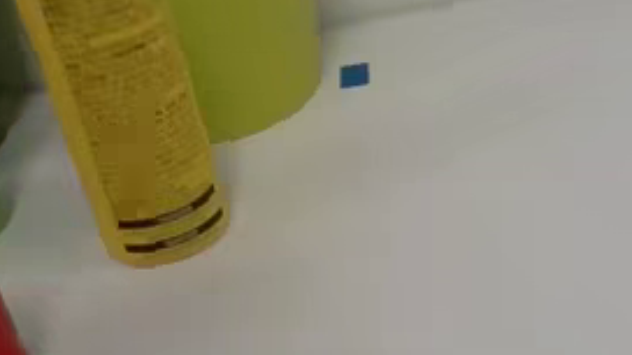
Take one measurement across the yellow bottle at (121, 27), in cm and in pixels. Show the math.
Real span: about 5.9 cm
Endpoints: (38, 54), (169, 13)
Apparent span = sqrt((169 - 38)^2 + (54 - 13)^2) = 137 px
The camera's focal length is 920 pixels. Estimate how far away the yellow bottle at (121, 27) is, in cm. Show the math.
Distance from the camera = focal length * real span / apparent span = 920 * 5.9 / 137 = 39.6 cm
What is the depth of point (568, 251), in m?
0.38
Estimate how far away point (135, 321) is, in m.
0.40
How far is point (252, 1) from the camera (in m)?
0.52
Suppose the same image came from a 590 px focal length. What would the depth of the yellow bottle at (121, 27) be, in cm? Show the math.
Distance from the camera = focal length * real span / apparent span = 590 * 5.9 / 137 = 25.4 cm
